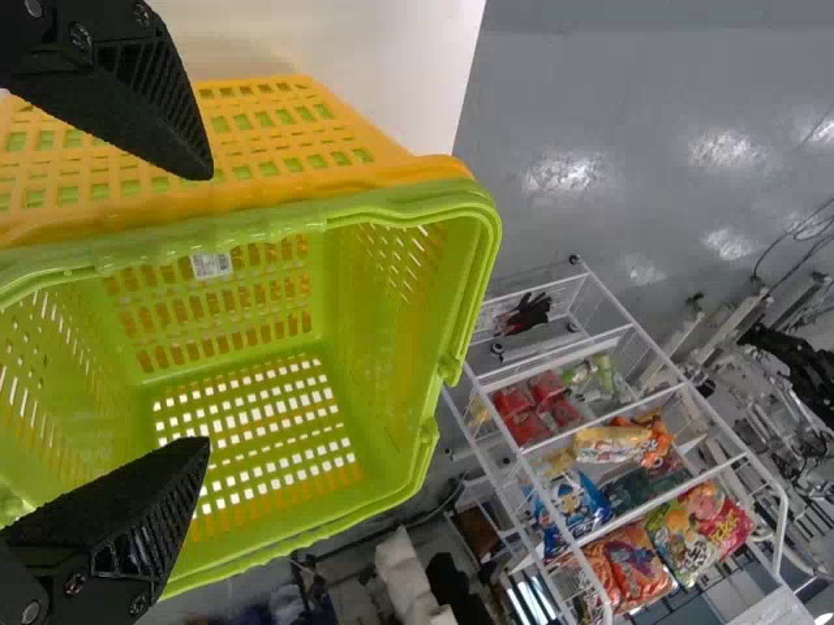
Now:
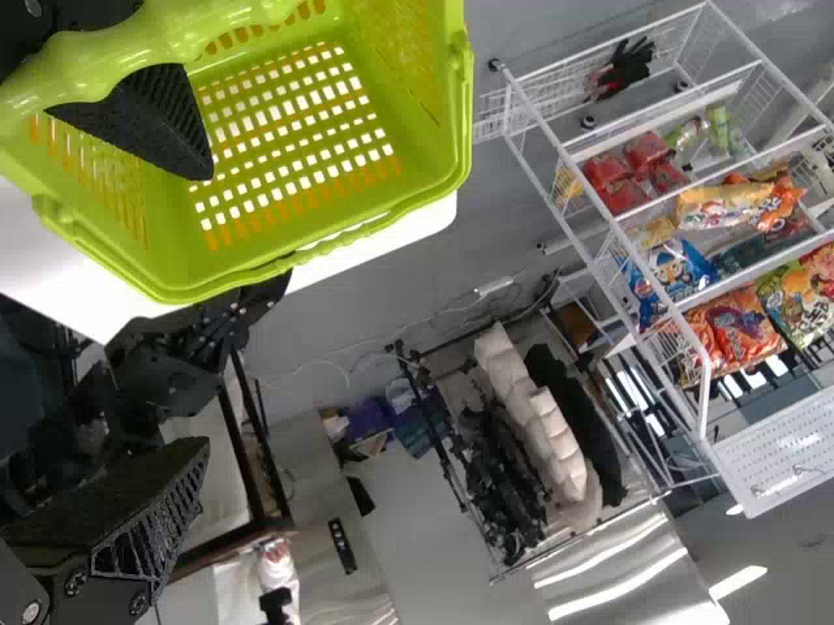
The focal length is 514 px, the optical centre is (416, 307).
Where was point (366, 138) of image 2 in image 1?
[333, 446]
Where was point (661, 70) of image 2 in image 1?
[557, 316]
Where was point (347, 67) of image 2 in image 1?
[322, 378]
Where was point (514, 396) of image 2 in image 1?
[413, 614]
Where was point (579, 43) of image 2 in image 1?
[491, 289]
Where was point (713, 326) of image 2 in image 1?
[610, 561]
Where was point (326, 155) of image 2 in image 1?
[295, 460]
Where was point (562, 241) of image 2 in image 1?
[469, 449]
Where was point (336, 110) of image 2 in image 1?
[310, 415]
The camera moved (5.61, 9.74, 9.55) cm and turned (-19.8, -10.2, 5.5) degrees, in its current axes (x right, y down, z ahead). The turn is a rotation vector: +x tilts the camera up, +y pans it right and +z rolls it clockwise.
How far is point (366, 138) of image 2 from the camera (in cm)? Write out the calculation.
Same point in image 1: (333, 446)
Lens distortion: small
With the camera's turn undone = (333, 446) rotated by (19.8, 10.2, -5.5) degrees = (432, 267)
Parallax in y = 267 - 138 = 129 px
Pixels from centre = 267 - 307 = -40 px
Depth = (focal length * move down - pixels from centre * move ahead) / parallax = (514 * 9.74 - (-40) * 9.55) / 129 = (5006.36 - (-382)) / 129 = 5388.36 / 129 = 41.8 cm
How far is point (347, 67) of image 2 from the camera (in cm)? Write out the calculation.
Same point in image 1: (322, 378)
Lens distortion: small
With the camera's turn undone = (322, 378) rotated by (19.8, 10.2, -5.5) degrees = (413, 203)
Parallax in y = 203 - 67 = 136 px
Pixels from centre = 203 - 307 = -104 px
Depth = (focal length * move down - pixels from centre * move ahead) / parallax = (514 * 9.74 - (-104) * 9.55) / 136 = (5006.36 - (-993.2)) / 136 = 5999.56 / 136 = 44.1 cm
